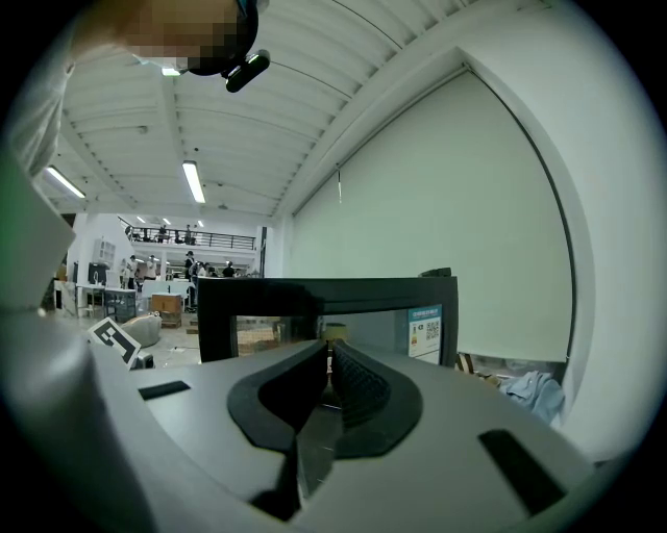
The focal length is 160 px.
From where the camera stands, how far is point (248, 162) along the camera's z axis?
200.4cm

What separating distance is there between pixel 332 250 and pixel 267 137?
171.5 cm

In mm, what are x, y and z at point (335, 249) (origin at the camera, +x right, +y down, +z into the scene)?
(14, -179, 1843)

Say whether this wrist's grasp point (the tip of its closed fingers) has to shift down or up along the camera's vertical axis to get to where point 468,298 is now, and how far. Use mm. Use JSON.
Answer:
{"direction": "down", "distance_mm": 137}

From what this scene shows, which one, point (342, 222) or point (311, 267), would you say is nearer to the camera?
point (342, 222)

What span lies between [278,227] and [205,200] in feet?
5.09

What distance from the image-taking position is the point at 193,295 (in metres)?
3.12

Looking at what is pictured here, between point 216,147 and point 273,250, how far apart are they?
7.623 ft

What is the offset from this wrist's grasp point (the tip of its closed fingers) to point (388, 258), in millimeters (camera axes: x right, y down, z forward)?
(439, -99, 1109)

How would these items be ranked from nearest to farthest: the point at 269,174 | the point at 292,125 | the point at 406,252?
the point at 406,252
the point at 292,125
the point at 269,174

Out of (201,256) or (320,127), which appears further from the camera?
(201,256)

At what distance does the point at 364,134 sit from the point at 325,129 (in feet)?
1.86

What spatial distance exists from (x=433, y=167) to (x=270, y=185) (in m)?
2.66

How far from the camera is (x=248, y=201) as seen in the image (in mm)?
2991

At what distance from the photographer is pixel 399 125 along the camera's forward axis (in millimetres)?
1087

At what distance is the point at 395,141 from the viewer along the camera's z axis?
1.14 metres

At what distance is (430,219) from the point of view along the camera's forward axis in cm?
93.0

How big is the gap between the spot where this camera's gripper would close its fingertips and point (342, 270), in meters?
1.60

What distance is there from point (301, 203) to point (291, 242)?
78.9 centimetres

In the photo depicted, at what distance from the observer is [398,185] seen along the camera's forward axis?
3.738 feet

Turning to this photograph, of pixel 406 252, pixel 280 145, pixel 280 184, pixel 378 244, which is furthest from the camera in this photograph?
pixel 280 184

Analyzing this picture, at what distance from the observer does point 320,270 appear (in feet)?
6.87

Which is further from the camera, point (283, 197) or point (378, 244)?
point (283, 197)

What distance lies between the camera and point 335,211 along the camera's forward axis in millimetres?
1894

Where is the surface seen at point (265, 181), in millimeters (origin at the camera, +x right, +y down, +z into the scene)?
(-1218, -1475, 2491)

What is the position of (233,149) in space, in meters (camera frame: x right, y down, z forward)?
(-1.385, -1.601, 1.685)

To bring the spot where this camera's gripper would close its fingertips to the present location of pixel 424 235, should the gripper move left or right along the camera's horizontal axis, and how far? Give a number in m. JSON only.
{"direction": "right", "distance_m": 0.617}
